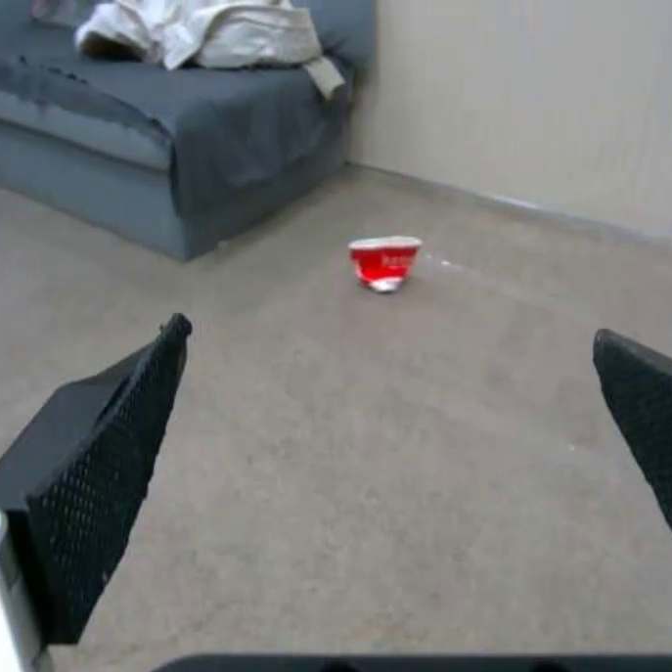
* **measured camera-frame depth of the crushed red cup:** 104 cm
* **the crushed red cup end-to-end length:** 13 cm
